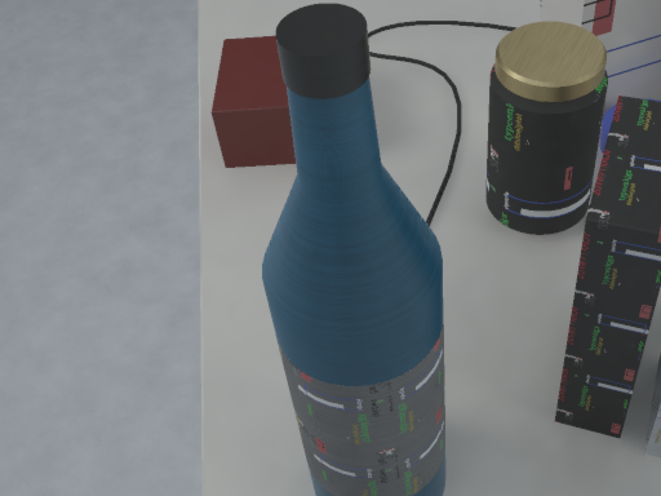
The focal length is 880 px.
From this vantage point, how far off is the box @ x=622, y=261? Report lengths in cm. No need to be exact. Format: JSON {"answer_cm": 40}
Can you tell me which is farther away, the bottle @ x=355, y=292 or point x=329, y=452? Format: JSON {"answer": "point x=329, y=452"}
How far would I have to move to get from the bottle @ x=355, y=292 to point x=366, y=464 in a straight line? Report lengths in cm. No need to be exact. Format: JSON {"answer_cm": 12}
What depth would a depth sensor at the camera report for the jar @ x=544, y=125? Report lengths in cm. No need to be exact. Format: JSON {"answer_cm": 54}
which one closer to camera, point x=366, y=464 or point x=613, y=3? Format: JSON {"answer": "point x=366, y=464"}
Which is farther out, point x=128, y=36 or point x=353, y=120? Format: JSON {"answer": "point x=128, y=36"}
